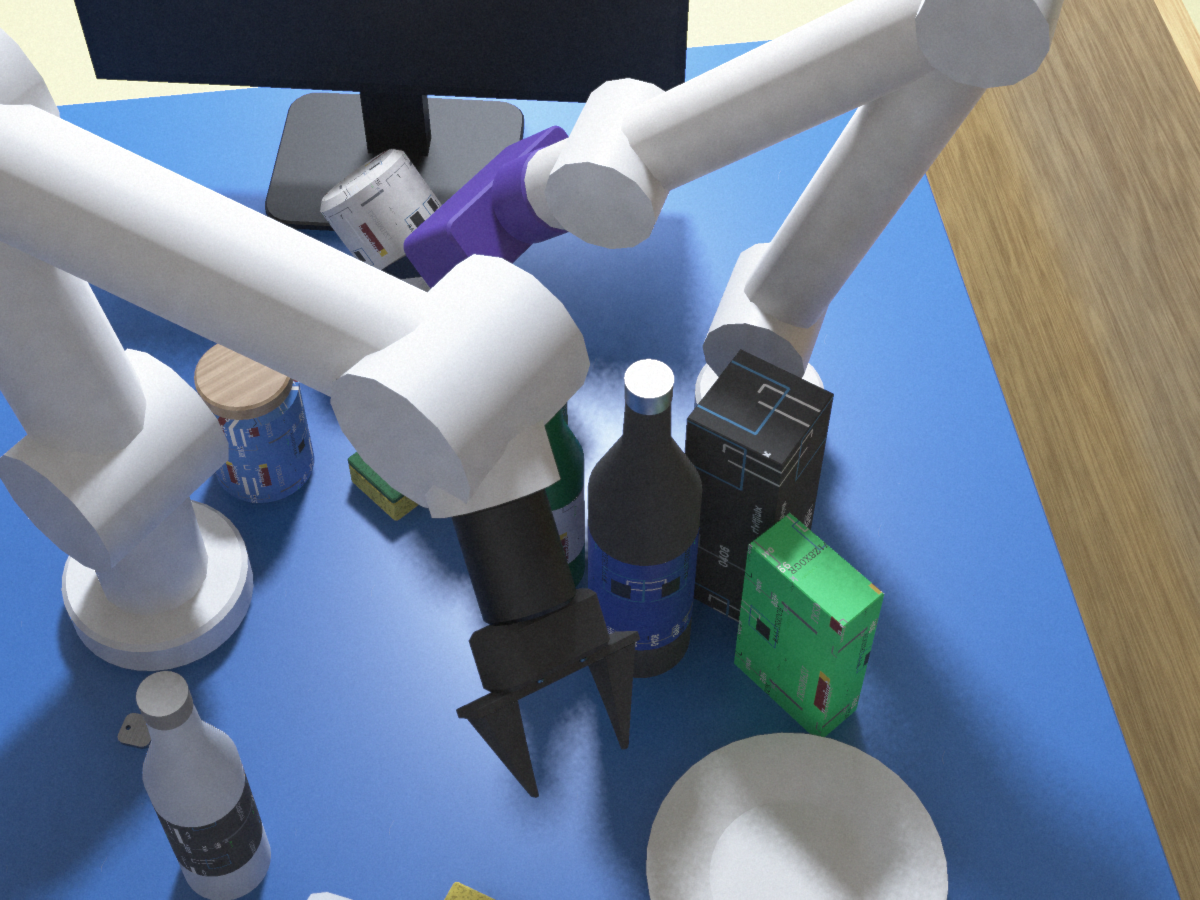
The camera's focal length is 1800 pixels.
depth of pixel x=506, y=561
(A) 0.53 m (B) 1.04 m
(B) 1.04 m
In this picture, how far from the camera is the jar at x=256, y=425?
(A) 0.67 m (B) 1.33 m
(B) 1.33 m
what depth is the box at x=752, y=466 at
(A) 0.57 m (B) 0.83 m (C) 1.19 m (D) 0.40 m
(C) 1.19 m
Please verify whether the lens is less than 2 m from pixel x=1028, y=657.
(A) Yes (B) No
(A) Yes
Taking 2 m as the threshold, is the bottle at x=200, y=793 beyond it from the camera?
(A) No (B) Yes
(A) No
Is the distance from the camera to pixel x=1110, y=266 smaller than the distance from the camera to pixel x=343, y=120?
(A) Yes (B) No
(A) Yes
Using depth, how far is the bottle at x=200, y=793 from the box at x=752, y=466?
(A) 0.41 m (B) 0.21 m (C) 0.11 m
(A) 0.41 m
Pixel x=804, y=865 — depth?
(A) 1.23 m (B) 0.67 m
(A) 1.23 m
